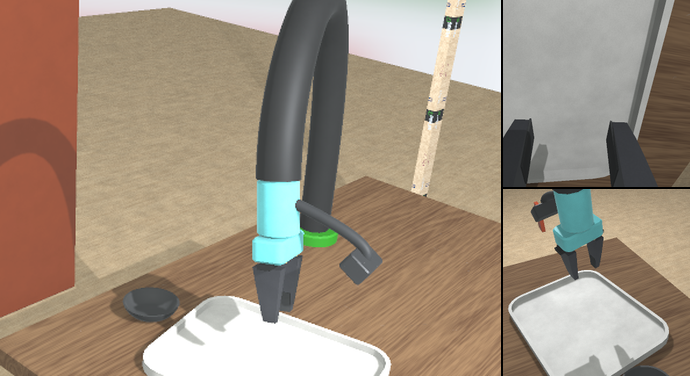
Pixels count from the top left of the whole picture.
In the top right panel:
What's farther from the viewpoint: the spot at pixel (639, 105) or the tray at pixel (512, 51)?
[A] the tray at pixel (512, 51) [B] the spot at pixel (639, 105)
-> [B]
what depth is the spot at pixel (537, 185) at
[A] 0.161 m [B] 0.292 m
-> [B]
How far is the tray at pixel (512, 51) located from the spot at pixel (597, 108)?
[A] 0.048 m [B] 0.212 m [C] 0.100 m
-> [C]
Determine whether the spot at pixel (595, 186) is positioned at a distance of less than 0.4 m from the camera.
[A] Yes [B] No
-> [A]
